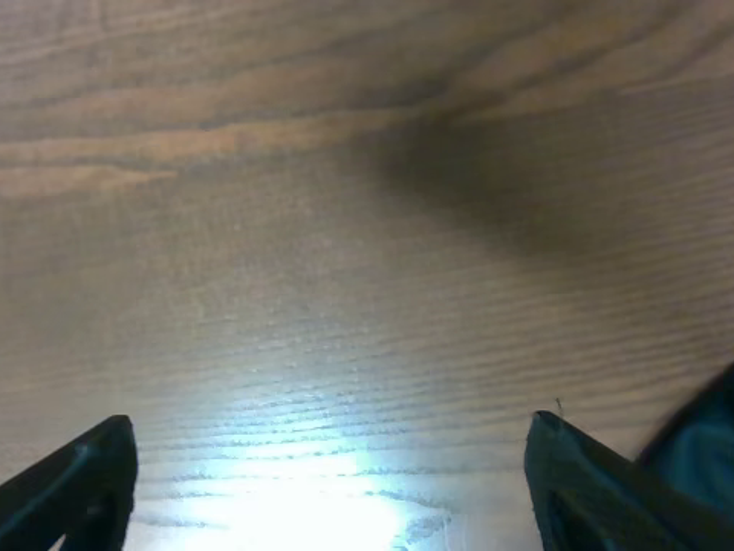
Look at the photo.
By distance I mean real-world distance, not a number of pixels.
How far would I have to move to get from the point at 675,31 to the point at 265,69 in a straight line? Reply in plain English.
The distance is about 7.6 inches.
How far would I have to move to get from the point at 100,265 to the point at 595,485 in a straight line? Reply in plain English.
The distance is about 9.6 inches.
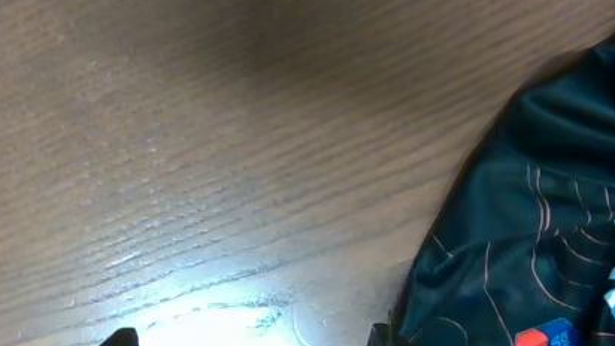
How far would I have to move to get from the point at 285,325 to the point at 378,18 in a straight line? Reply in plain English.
The distance is about 5.7 inches.
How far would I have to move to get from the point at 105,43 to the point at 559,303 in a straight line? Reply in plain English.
The distance is about 9.3 inches.
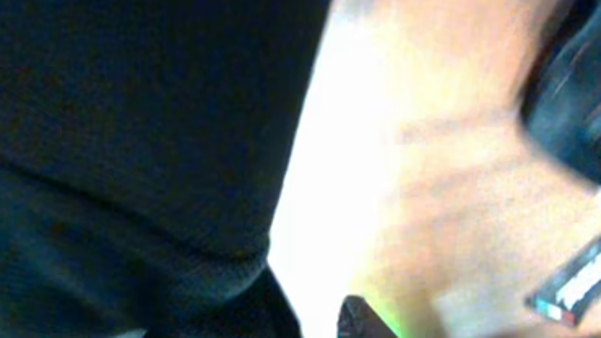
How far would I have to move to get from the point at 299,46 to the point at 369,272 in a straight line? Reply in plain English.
The distance is about 3.7 inches.
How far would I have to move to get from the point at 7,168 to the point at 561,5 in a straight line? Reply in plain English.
The distance is about 6.1 inches.
